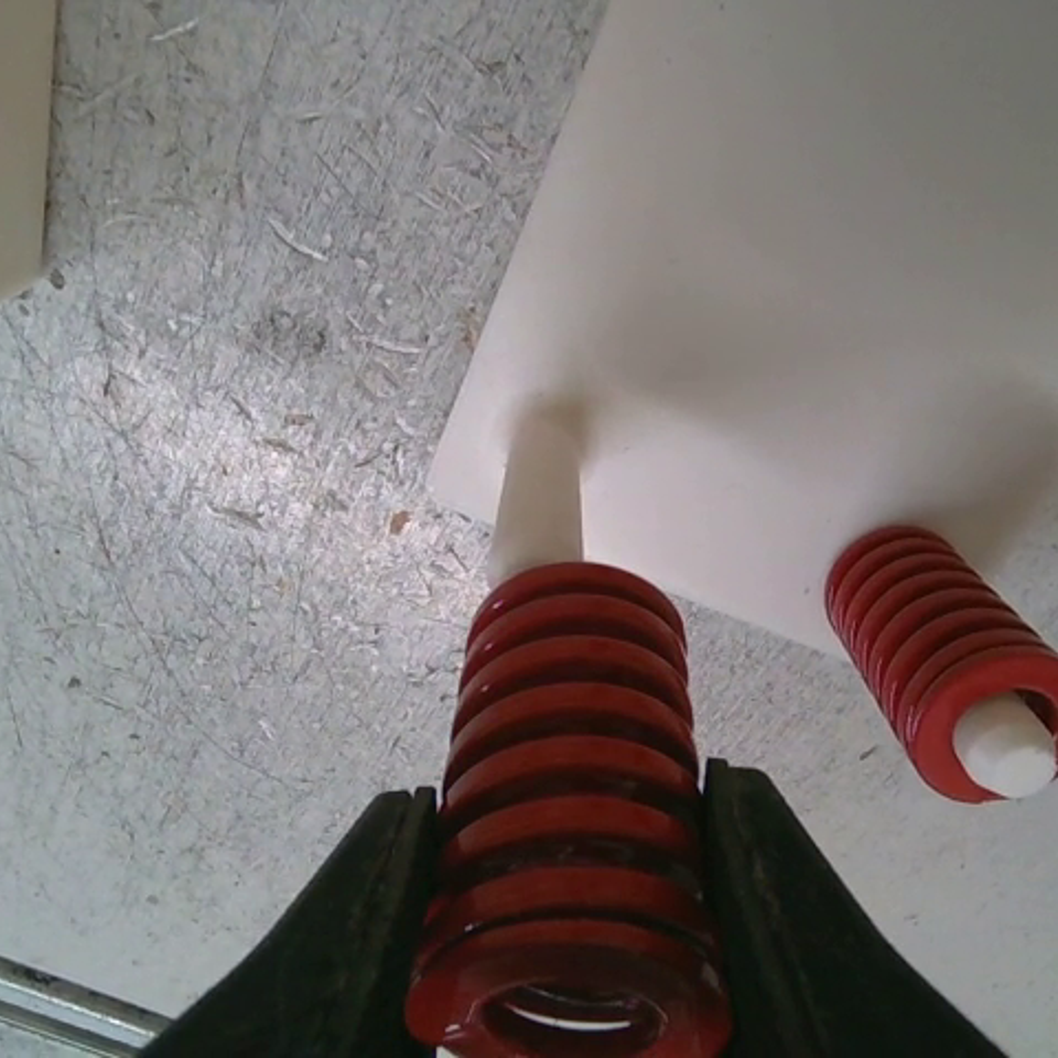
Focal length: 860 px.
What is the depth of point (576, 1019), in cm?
8.7
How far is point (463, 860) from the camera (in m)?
0.08
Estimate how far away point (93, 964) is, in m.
0.26
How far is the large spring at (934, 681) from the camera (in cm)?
14.6
